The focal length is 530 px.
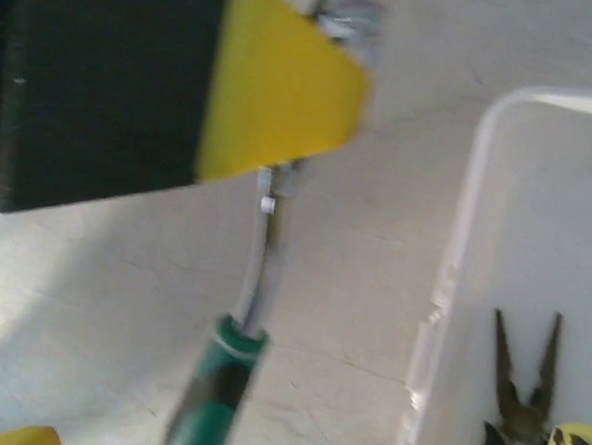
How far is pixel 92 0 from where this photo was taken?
0.284 ft

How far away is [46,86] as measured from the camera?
0.089 metres

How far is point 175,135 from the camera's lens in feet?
0.309

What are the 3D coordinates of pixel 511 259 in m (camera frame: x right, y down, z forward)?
(0.120, 0.021, 0.294)

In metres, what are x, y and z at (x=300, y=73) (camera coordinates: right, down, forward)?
(0.001, -0.028, 0.100)

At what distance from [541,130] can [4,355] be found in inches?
17.19

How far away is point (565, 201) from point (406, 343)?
0.388ft

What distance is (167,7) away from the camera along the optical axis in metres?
0.088

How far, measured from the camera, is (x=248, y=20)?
91mm

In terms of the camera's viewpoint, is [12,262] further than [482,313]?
Yes

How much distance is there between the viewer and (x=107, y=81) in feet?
0.296

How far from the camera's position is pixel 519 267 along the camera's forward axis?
291mm

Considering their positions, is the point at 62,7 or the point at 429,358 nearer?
the point at 62,7

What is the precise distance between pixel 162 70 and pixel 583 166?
0.272 meters

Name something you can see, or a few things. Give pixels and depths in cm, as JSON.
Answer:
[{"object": "ratchet", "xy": [211, 403], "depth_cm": 14.0}]

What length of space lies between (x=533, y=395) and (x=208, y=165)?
242 millimetres

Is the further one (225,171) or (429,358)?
(429,358)

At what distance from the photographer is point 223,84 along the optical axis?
93 mm
